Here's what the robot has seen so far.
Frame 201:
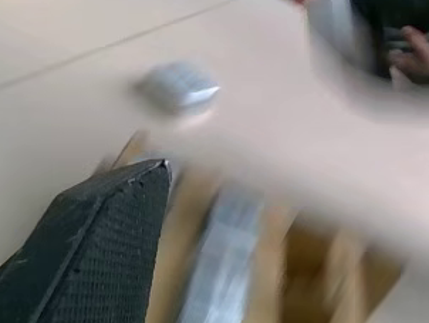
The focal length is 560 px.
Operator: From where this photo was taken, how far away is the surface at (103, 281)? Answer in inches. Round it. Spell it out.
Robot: Three inches.
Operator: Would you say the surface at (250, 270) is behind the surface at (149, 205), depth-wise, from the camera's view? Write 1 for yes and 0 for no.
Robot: 1
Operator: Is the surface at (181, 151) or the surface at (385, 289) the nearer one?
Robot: The surface at (385, 289).
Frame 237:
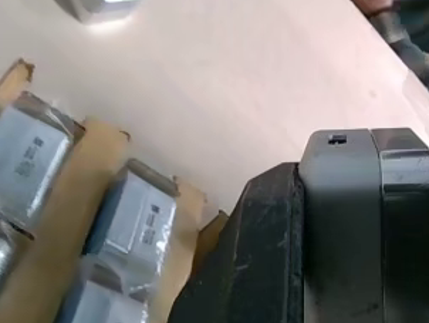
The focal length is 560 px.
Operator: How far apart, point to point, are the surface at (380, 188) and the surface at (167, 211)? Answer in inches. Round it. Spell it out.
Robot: Six inches.
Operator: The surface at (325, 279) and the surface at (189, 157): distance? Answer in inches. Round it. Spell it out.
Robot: Nine inches.
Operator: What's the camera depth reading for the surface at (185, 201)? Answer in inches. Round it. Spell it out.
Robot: Ten inches.
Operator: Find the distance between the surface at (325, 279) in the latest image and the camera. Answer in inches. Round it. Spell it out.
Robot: Four inches.
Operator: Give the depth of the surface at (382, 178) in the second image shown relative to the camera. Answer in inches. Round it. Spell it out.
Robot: Three inches.
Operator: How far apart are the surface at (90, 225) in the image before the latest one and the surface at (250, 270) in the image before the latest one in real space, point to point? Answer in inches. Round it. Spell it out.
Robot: Eight inches.
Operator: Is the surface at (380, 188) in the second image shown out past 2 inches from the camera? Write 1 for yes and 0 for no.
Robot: 1
